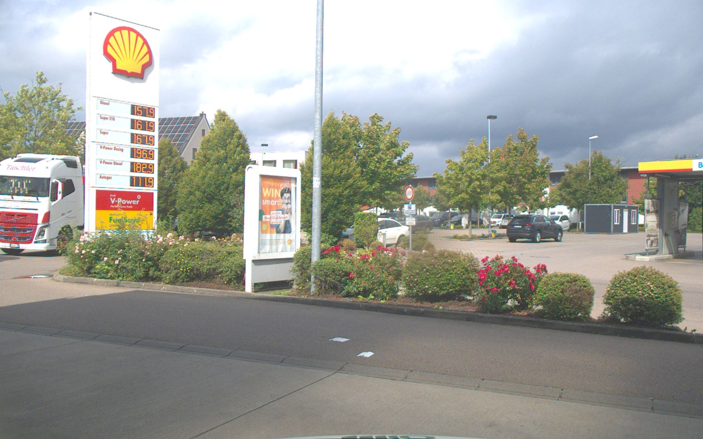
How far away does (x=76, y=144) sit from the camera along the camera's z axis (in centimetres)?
7023

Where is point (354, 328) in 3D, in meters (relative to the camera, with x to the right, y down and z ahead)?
(-0.05, 1.56, 8.58)

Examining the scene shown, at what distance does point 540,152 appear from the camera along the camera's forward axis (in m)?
42.5

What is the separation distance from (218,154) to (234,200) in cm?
282

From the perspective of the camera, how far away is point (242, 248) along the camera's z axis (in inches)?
568

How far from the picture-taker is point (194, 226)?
33.1 m

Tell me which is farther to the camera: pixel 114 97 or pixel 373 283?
pixel 114 97

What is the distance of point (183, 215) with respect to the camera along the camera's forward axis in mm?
33327

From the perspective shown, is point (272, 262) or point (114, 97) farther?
point (114, 97)

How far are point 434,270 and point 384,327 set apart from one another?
195 centimetres

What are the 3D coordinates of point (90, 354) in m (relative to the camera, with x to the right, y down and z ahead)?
(-3.17, 1.57, 7.04)

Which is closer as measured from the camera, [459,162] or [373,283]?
[373,283]

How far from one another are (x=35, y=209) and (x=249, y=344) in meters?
18.8

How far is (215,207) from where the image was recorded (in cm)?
3194

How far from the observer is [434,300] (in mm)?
10541

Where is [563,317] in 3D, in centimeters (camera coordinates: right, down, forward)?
(307, 145, 882)

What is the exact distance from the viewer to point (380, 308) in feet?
33.3

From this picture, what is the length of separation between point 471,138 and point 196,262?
27.9 m

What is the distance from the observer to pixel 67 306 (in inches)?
427

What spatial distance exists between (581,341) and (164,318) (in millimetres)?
6287

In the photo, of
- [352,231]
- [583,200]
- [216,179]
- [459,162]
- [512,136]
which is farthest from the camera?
[583,200]

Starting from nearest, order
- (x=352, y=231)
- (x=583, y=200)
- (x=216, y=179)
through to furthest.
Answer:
(x=352, y=231)
(x=216, y=179)
(x=583, y=200)

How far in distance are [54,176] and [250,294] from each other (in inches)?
594
